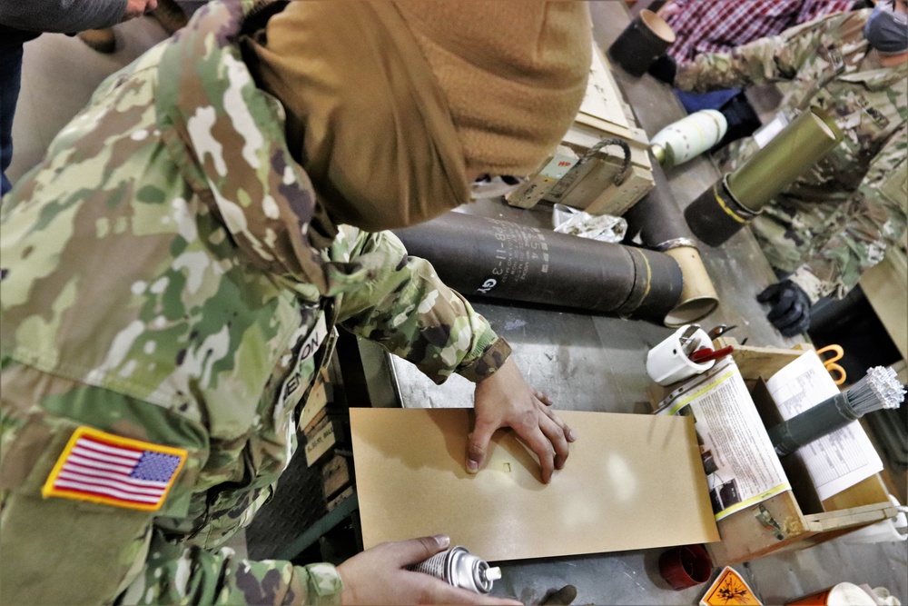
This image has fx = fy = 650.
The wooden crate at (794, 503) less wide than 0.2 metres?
Nope.
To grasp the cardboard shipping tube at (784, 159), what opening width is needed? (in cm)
12.0
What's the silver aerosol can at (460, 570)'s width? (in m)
0.053
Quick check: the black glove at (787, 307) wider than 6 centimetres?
Yep.
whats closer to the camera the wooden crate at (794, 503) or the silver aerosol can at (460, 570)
silver aerosol can
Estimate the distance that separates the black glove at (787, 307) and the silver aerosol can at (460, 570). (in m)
1.335
